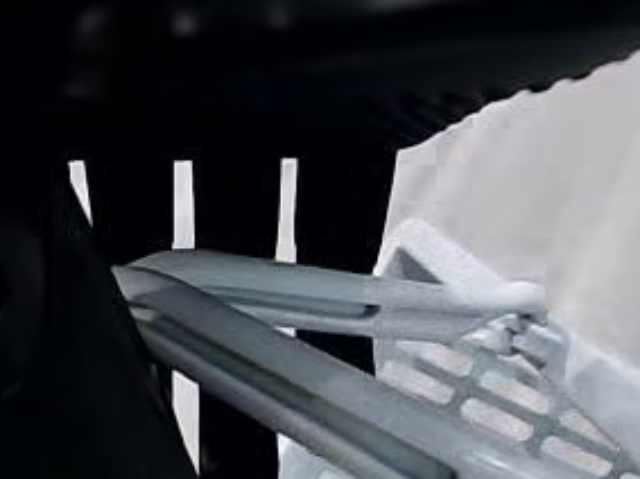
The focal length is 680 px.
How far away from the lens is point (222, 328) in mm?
88

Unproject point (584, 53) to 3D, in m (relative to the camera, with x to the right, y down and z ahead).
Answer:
(0.023, -0.016, 0.071)

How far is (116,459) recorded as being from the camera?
0.065 meters

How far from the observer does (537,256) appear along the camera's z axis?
3.423 feet

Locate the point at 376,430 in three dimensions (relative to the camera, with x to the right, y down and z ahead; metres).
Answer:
(0.007, 0.024, 0.086)

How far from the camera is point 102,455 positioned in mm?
63

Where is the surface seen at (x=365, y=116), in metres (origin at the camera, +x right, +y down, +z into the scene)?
(0.004, -0.012, 0.075)

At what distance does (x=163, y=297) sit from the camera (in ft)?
0.288

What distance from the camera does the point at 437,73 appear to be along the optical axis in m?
0.068

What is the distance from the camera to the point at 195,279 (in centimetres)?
9.5

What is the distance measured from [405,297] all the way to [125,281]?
5.4cm

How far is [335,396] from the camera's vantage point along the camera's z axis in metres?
0.088

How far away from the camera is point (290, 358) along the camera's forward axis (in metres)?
0.090
